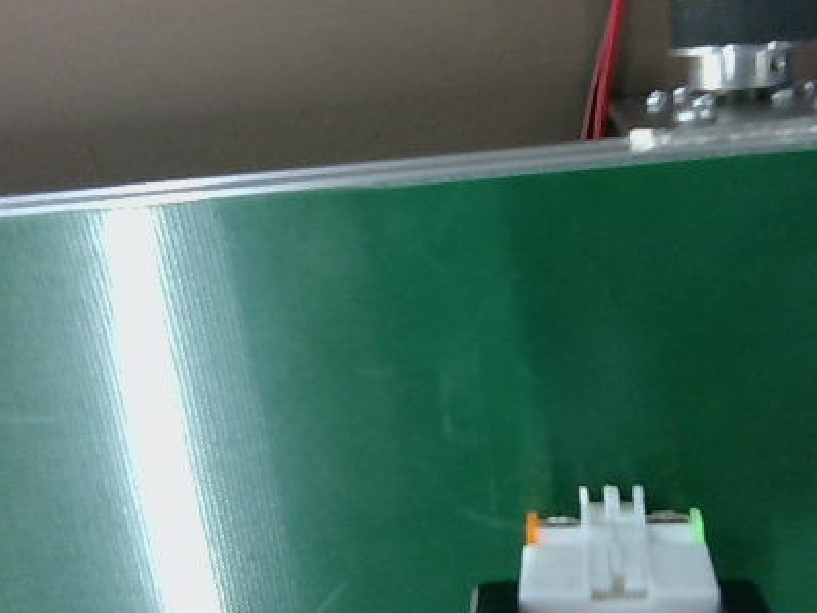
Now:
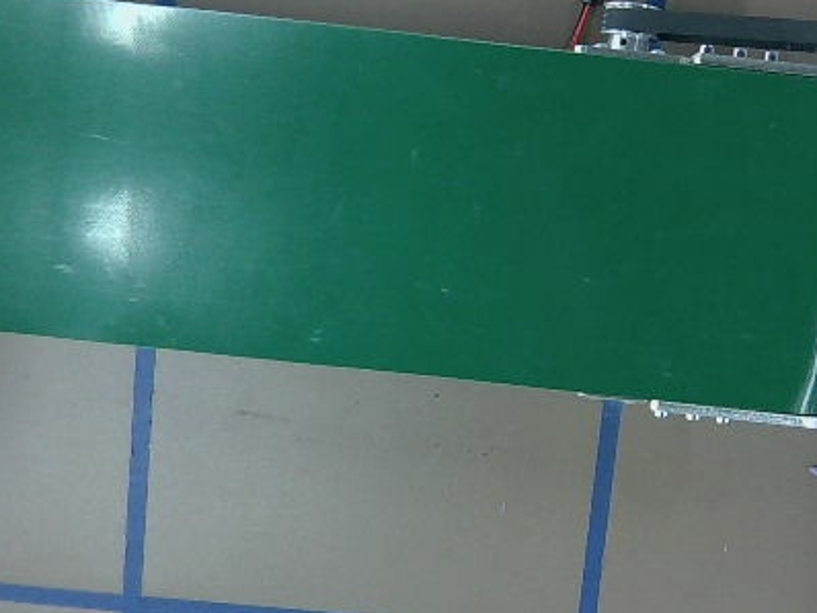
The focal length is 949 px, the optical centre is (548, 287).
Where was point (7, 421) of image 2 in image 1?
out of view
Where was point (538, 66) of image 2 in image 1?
[552, 204]
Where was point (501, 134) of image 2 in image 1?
[494, 378]
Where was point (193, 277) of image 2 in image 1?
out of view
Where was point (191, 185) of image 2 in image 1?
out of view
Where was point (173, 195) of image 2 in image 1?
out of view
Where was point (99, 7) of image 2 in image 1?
out of view
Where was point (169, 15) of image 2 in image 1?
out of view
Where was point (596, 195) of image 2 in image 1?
[744, 471]
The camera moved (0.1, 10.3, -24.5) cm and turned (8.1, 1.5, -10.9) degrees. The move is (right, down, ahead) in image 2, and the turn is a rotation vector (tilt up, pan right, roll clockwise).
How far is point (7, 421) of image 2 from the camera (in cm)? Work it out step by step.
In image 1: out of view, so can't triangulate
Depth: about 48.9 cm
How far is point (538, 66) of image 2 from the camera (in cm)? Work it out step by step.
In image 1: (552, 204)
Lens distortion: small
With the camera's turn undone = (552, 204) rotated by (-8.1, -1.5, 10.9) degrees = (530, 338)
Shift in y = 338 - 66 = 272 px
Pixels from centre = 338 - 287 = 51 px
Depth = (focal length * move down - pixels from centre * move ahead) / shift = (949 * 10.3 - 51 * (-24.5)) / 272 = (9774.7 - (-1249.5)) / 272 = 11024.2 / 272 = 40.5 cm
